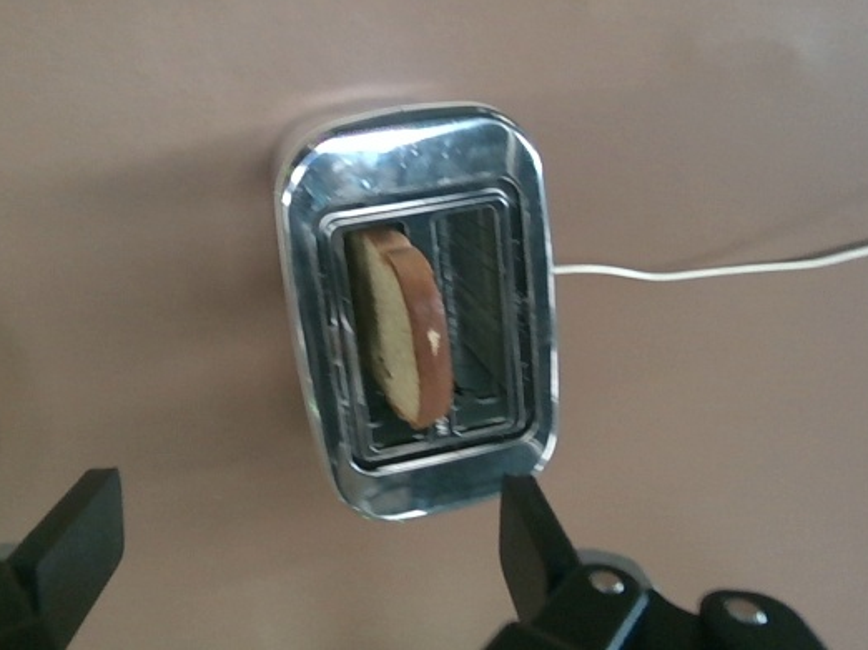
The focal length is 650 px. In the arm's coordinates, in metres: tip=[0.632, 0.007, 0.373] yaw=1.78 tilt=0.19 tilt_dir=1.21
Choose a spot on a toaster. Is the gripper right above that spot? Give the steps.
Toaster: pixel (416, 152)
Where the gripper would land: (281, 281)
Gap right in the picture ≈ 0.075 m
Gap up in the picture ≈ 0.072 m
Picture right, in the arm's axes = (cos(yaw), sin(yaw)) = (cos(1.78), sin(1.78)) = (-0.208, 0.978)
Picture up, in the arm's axes = (-sin(yaw), cos(yaw)) = (-0.978, -0.208)
Move = gap right × picture right + gap up × picture up = 0.075 × (-0.208, 0.978) + 0.072 × (-0.978, -0.208) = (-0.086, 0.058) m
Goal = tip + move = (0.632, 0.007) + (-0.086, 0.058) = (0.546, 0.065) m
Length of the move = √((-0.086)² + 0.058²) = 0.104 m
Lined up (within 0.02 m)? 0.104 ≥ 0.02, so no
